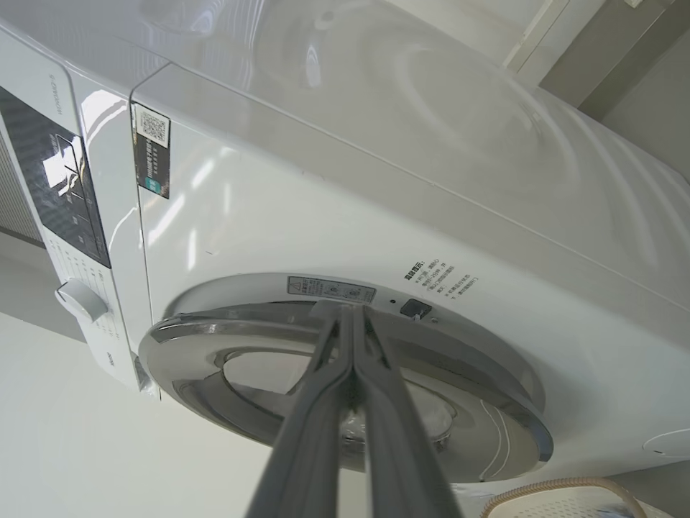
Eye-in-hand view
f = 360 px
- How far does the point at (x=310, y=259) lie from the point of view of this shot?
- 25.1 centimeters
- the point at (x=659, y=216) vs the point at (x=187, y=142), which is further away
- the point at (x=659, y=216)
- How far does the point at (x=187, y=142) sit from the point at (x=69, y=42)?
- 8.4 centimeters
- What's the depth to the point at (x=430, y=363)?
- 22.2 centimeters
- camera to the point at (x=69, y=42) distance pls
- 18.7 centimeters
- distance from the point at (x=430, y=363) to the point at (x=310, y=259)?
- 10.5 centimeters
